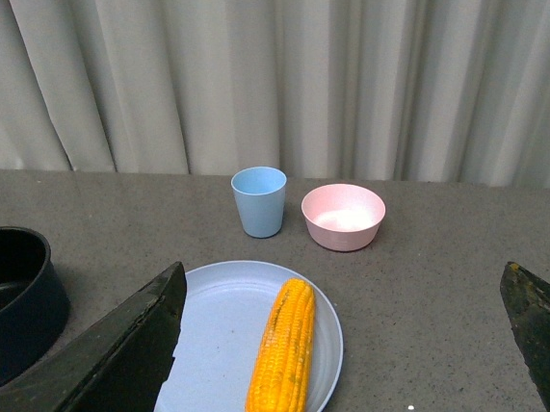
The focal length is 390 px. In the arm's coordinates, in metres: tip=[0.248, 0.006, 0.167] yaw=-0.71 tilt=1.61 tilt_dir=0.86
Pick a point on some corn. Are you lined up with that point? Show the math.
Corn: pixel (283, 345)
Where the gripper would land if lowered straight down: below the image
Error right in the image ≈ -0.030 m
Error up in the image ≈ 0.160 m
Image right, in the arm's axes = (cos(yaw), sin(yaw)) = (cos(-0.71), sin(-0.71)) = (0.758, -0.652)
Image up, in the arm's axes = (-sin(yaw), cos(yaw)) = (0.652, 0.758)
Move = error right * image right + error up * image up = -0.030 * (0.758, -0.652) + 0.160 * (0.652, 0.758) = (0.082, 0.141) m
Target = tip + move = (0.248, 0.006) + (0.082, 0.141) = (0.330, 0.147) m
Length of the move = sqrt(0.082^2 + 0.141^2) = 0.163 m
Lined up (within 0.02 m)? 0.163 >= 0.02, so no
